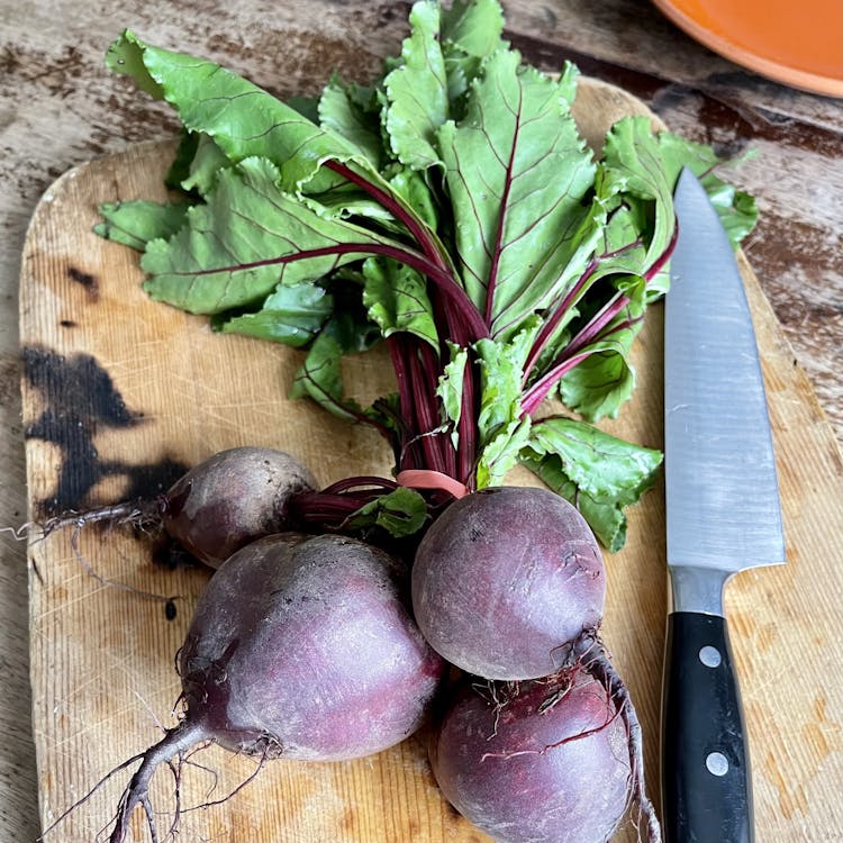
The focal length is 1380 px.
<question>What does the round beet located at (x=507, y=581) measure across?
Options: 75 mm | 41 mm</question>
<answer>75 mm</answer>
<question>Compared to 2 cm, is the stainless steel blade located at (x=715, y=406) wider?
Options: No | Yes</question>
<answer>Yes</answer>
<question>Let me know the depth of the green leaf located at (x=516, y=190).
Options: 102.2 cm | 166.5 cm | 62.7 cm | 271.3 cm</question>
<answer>62.7 cm</answer>
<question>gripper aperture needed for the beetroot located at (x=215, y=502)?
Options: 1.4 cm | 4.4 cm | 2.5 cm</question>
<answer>4.4 cm</answer>
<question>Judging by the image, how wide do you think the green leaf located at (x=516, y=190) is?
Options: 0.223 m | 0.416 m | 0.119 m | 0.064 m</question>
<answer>0.064 m</answer>
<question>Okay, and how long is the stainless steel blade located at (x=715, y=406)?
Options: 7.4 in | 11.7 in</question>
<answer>7.4 in</answer>
